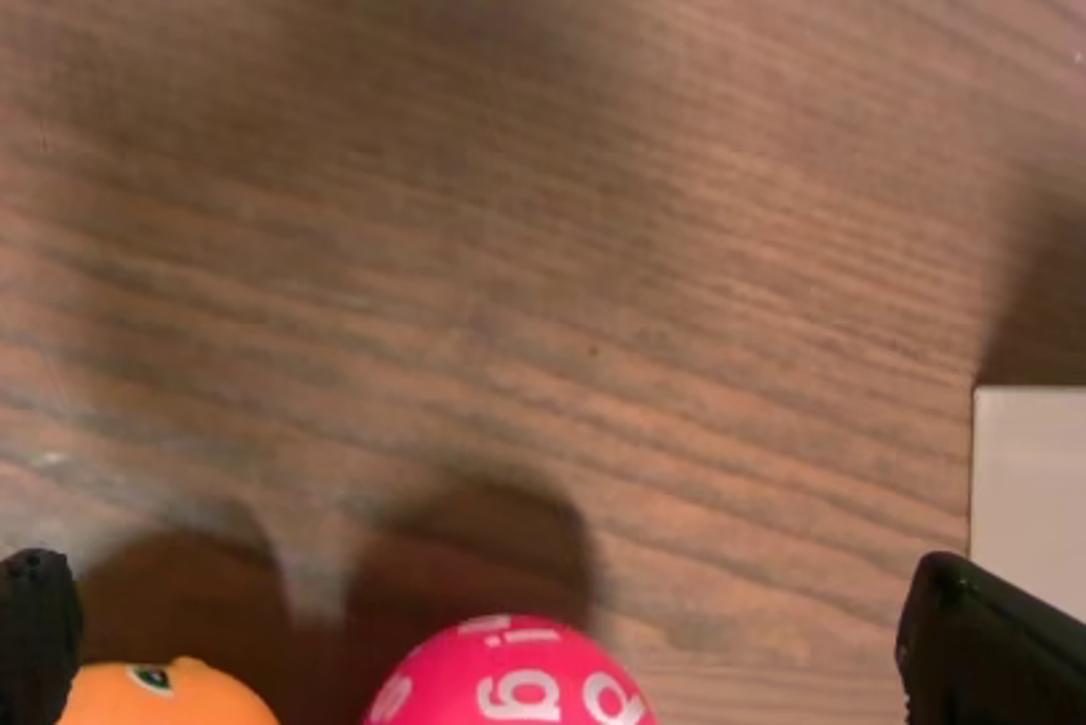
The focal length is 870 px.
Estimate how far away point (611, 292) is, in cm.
23.0
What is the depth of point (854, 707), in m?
0.24
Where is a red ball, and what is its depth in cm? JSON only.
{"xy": [506, 696], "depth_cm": 16.2}
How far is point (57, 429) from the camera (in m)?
0.19
